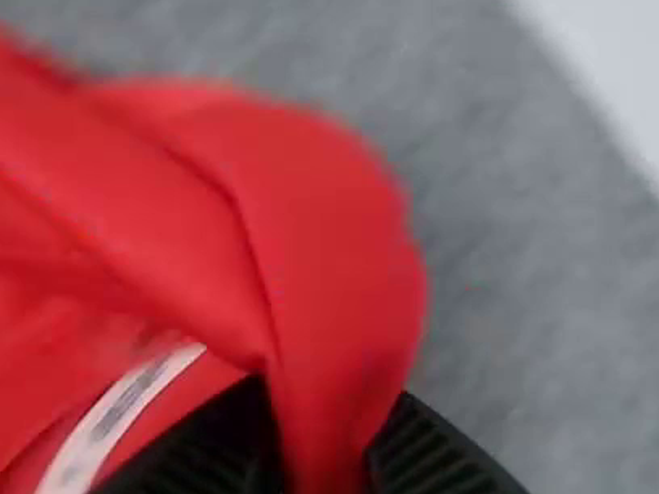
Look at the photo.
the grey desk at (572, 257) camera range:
25.6 cm
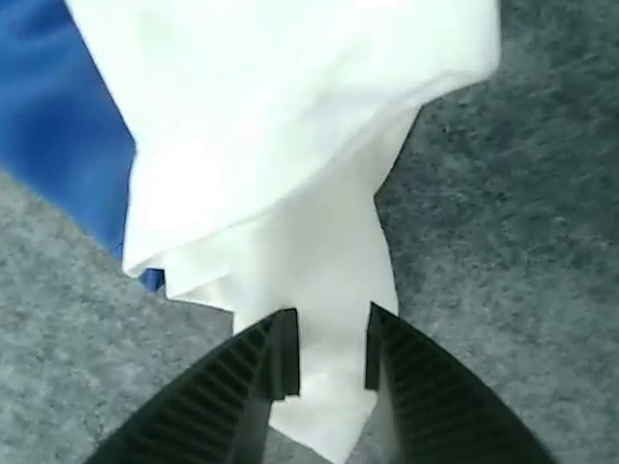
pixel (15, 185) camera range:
15.6 cm
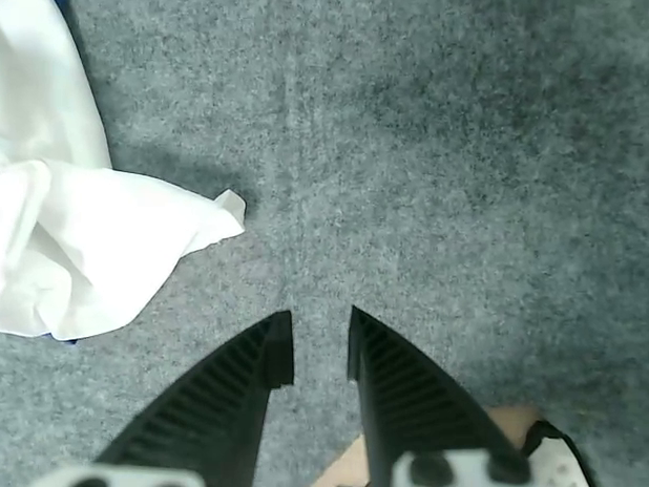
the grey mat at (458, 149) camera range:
20.8 cm
